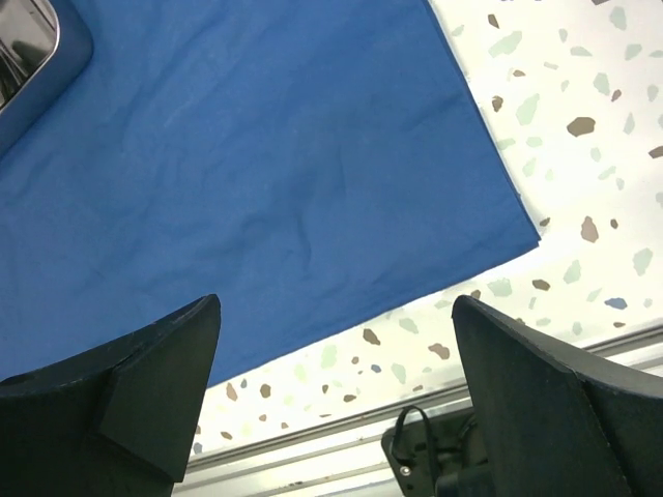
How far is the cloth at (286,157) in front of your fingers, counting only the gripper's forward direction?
Still 0.216 m.
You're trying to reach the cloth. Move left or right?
left
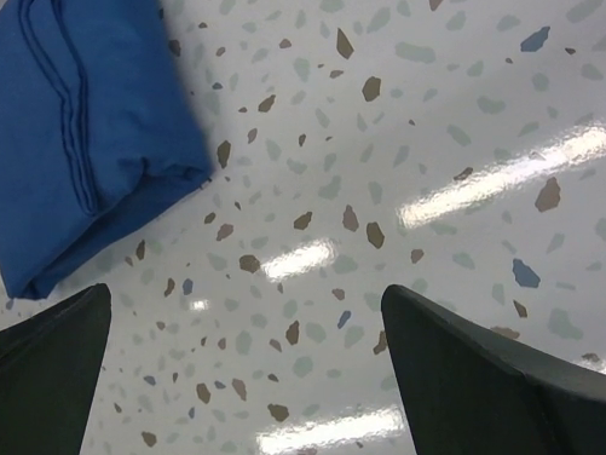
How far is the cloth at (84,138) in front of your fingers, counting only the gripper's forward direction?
Still 0.245 m.
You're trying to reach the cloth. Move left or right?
left
